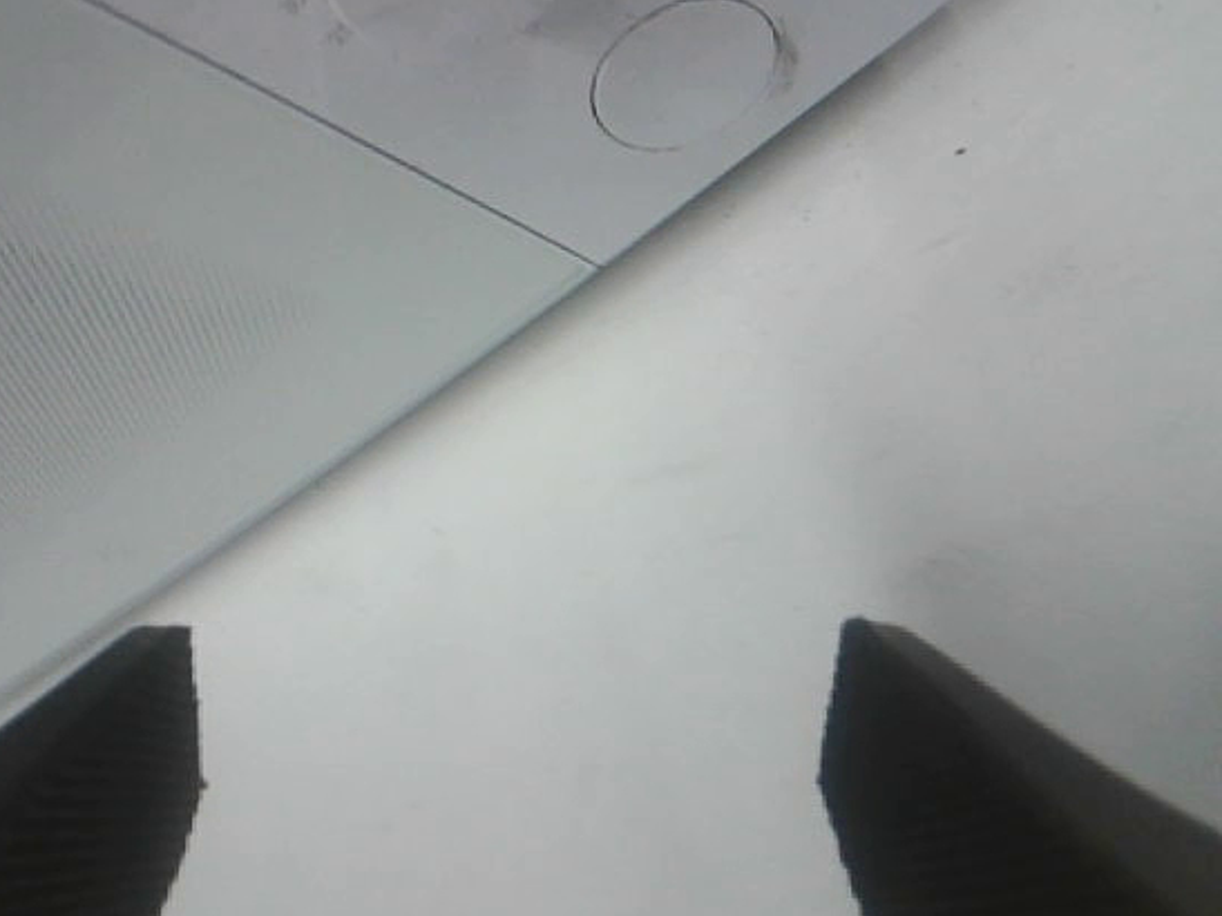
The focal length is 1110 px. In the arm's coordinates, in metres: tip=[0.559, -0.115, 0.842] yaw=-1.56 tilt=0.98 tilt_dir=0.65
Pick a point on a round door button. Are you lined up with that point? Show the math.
Round door button: at (686, 70)
Where the gripper would land if it went straight down: (879, 758)
Error right in the picture ~ -0.008 m
Error up in the picture ~ 0.125 m
Picture right, in the arm's axes = (cos(yaw), sin(yaw)) = (cos(-1.56), sin(-1.56)) = (0.011, -1.000)
Picture up, in the arm's axes = (-sin(yaw), cos(yaw)) = (1.000, 0.011)
Move = error right * picture right + error up * picture up = -0.008 * (0.011, -1.000) + 0.125 * (1.000, 0.011) = (0.125, 0.009) m
New position = tip + move = (0.559, -0.115) + (0.125, 0.009) = (0.684, -0.106) m
Distance to move = sqrt(0.125**2 + 0.009**2) = 0.125 m
Lined up (within 0.02 m)? 0.125 >= 0.02, so no
